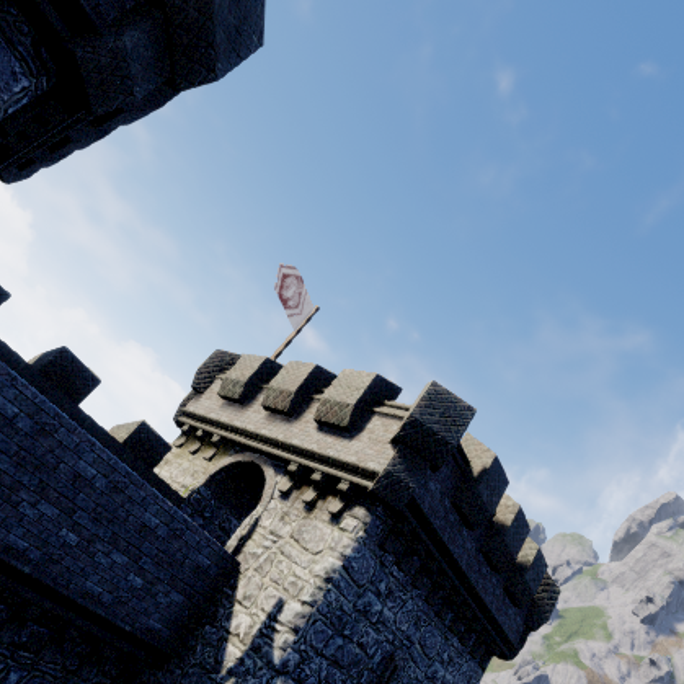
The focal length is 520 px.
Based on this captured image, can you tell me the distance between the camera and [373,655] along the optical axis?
12.3 m

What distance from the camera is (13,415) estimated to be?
362 inches

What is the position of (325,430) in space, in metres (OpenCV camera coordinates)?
(-0.46, 2.57, 14.44)

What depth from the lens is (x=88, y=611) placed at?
10114 mm

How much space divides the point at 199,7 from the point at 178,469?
13.6m

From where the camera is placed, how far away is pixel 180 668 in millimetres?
11180

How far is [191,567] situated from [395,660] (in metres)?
5.94

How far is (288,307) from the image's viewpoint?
21.0 metres

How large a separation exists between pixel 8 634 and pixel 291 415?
337 inches

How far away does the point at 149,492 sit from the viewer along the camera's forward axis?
36.0 ft

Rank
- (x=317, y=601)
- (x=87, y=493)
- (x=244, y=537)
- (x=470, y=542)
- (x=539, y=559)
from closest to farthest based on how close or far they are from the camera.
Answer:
(x=87, y=493) < (x=317, y=601) < (x=244, y=537) < (x=470, y=542) < (x=539, y=559)

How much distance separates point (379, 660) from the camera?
493 inches

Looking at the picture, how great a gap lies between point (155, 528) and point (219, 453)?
5758mm

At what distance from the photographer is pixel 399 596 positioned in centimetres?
1291

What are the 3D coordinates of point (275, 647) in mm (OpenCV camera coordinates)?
(-1443, 6621, 10522)

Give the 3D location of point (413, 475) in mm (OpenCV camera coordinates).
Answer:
(1716, 3274, 12155)

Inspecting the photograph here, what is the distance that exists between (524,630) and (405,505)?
959 centimetres

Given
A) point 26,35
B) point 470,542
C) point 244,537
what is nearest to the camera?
point 26,35

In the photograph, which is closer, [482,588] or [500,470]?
[500,470]

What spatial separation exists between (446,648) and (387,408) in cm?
777

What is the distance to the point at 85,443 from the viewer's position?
10.0 metres

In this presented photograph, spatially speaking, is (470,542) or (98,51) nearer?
(98,51)

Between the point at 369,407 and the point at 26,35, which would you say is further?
the point at 369,407
